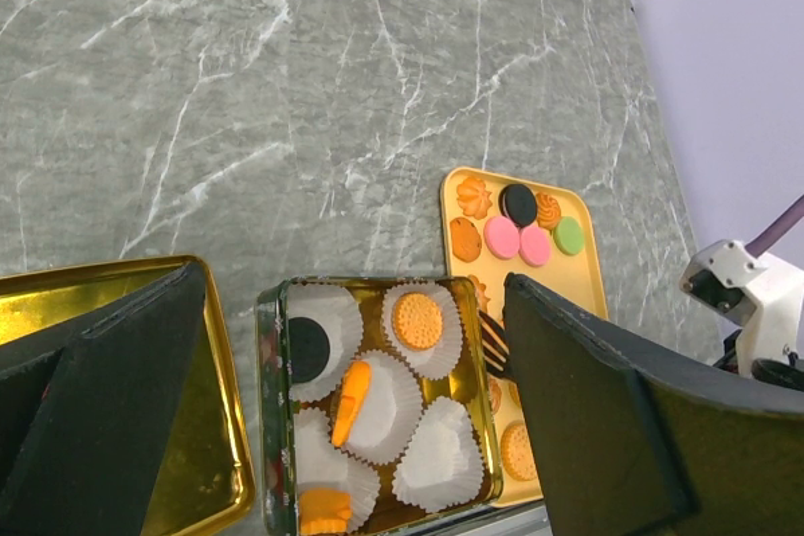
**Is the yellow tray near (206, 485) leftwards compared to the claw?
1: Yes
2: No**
1

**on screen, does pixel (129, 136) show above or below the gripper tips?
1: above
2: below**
1

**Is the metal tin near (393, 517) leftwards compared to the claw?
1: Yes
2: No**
2

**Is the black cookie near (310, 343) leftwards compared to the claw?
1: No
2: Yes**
2

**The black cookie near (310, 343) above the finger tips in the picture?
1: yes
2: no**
2

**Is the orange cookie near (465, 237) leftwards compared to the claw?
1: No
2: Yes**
1

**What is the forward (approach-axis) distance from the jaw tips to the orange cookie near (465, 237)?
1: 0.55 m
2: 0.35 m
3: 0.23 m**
3

